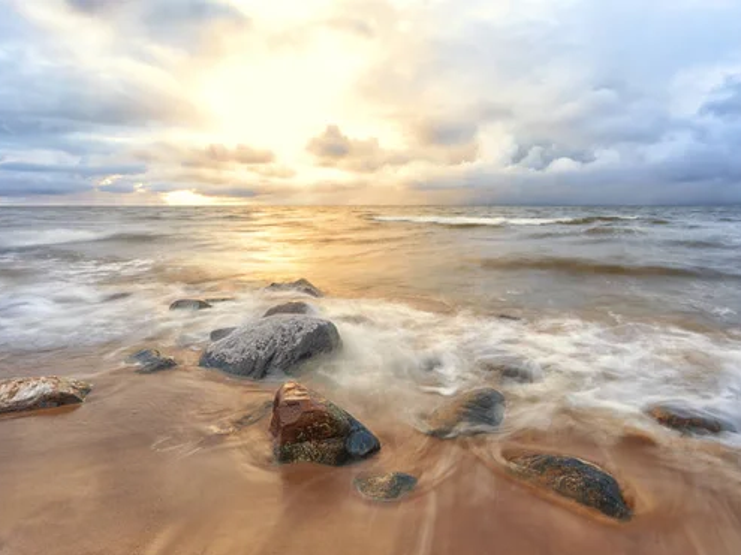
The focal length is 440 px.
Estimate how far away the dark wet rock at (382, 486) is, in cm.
276.6
